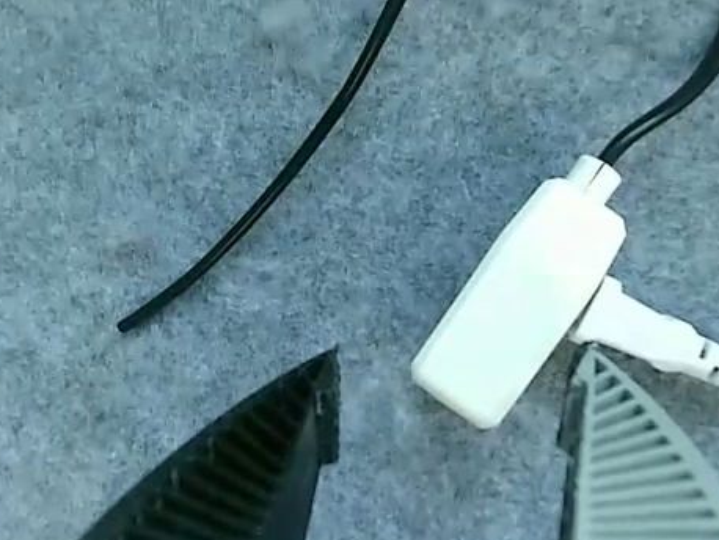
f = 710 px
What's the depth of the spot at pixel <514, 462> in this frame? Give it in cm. Roughly 17.3 centimetres from the viewpoint.
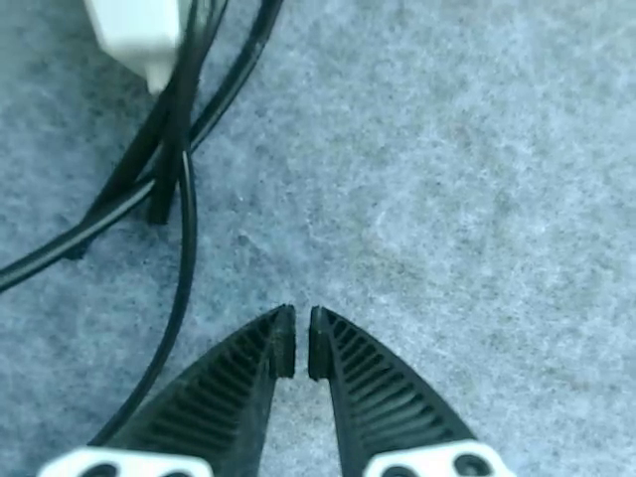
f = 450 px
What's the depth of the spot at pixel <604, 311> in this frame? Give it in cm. Roughly 14.2 centimetres from the viewpoint.
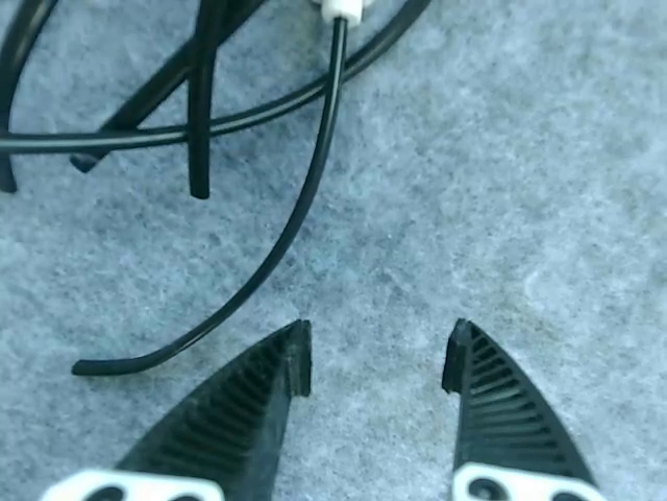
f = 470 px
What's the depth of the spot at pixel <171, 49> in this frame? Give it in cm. Roughly 12.8 centimetres from the viewpoint.
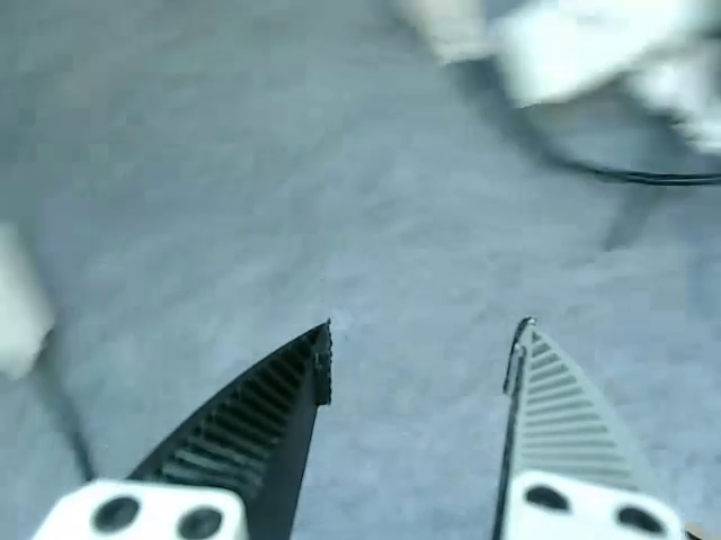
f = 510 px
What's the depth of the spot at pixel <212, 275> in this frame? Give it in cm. Roughly 23.2 centimetres from the viewpoint.
